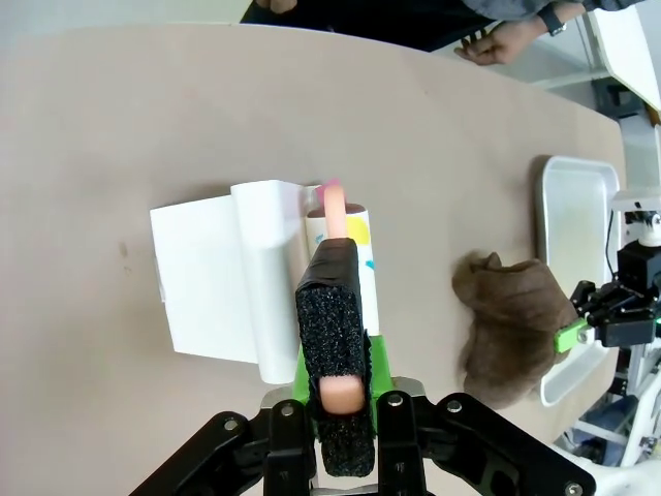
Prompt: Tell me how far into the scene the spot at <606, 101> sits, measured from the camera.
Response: 101 inches

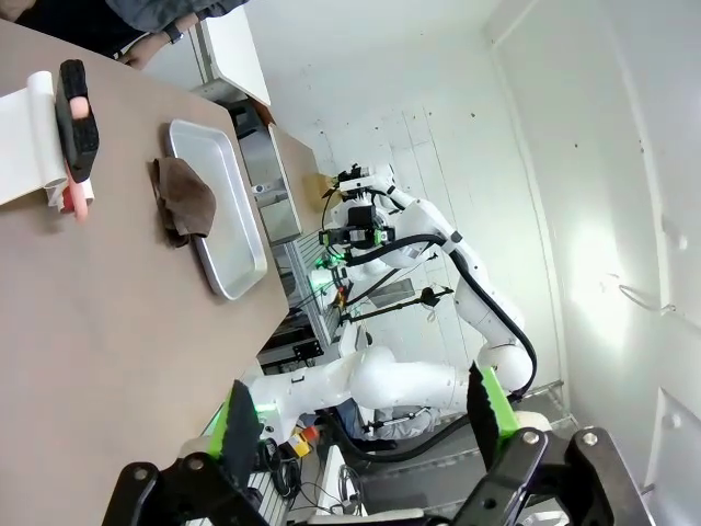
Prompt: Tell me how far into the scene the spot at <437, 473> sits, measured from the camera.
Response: 134 inches

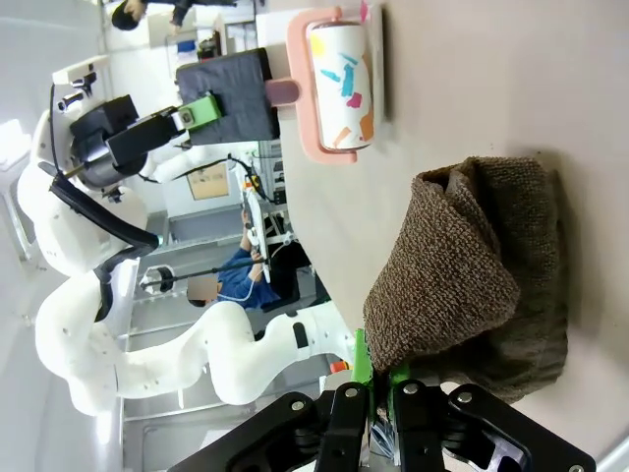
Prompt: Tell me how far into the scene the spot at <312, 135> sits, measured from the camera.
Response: 11 inches

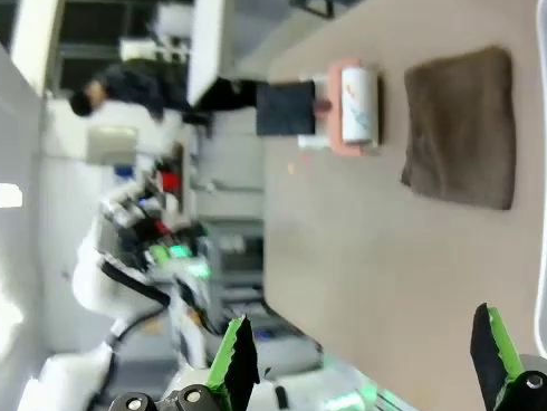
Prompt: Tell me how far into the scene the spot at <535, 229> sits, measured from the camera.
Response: 13 inches

